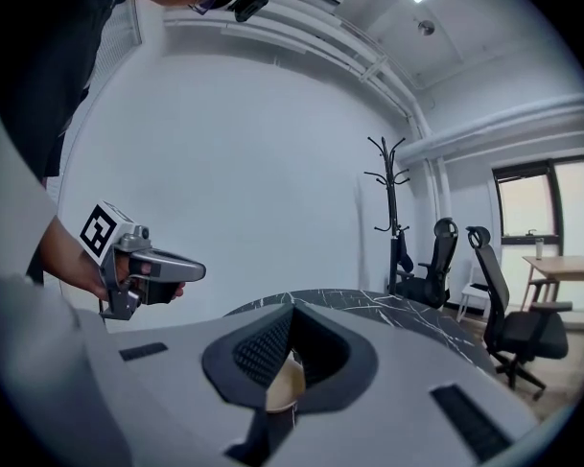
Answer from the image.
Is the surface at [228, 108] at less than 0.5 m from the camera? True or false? False.
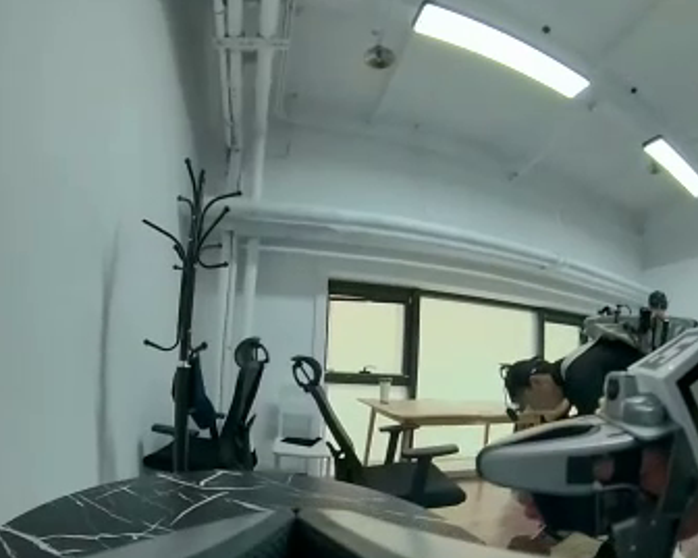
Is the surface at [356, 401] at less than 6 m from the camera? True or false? True.
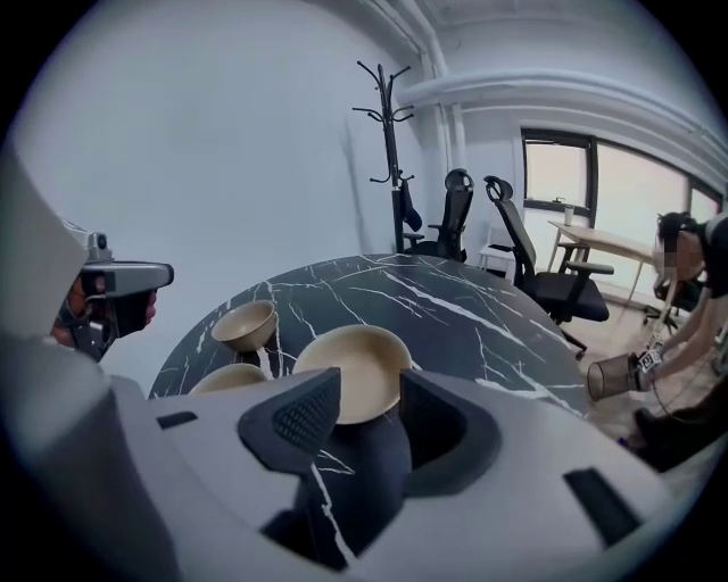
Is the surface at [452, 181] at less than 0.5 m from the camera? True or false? False.
